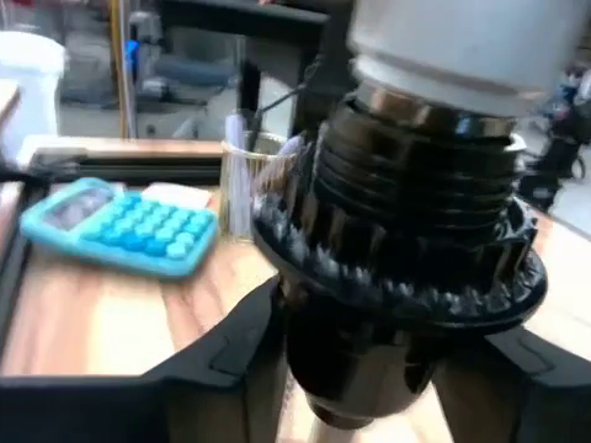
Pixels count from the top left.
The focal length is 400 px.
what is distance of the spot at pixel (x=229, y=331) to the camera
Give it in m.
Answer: Roughly 0.074 m from the viewpoint.
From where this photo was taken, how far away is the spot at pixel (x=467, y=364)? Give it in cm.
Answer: Depth: 7.3 cm.
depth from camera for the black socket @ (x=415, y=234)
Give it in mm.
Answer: Around 67 mm.
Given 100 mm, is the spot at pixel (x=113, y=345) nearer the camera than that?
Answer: no
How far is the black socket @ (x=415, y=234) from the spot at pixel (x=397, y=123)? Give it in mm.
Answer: roughly 19 mm
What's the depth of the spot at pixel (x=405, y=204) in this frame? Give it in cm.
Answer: Roughly 6.7 cm from the viewpoint.
